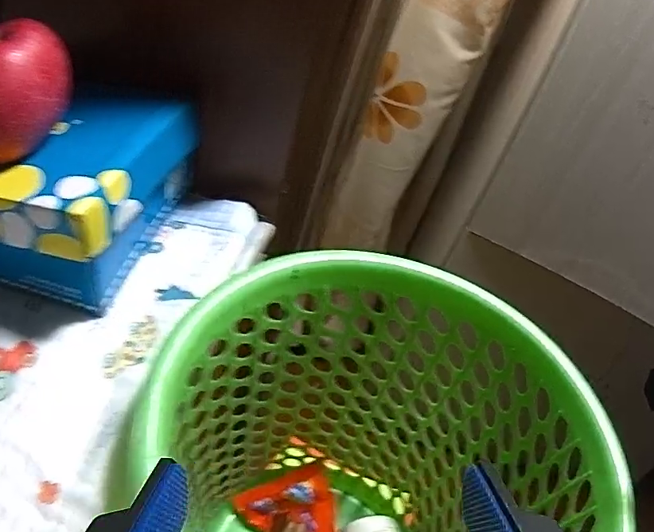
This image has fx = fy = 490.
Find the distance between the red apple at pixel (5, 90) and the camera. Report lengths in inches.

The red apple at pixel (5, 90) sits about 8.5 in away.

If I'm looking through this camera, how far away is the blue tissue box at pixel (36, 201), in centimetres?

I'd say 22.6 cm.

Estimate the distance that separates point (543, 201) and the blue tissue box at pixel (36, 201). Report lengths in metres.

Estimated: 0.546 m.

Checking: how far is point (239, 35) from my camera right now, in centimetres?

I'd say 31.6 cm.

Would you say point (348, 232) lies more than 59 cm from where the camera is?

Yes

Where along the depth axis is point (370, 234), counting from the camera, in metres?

Maybe 0.785 m.

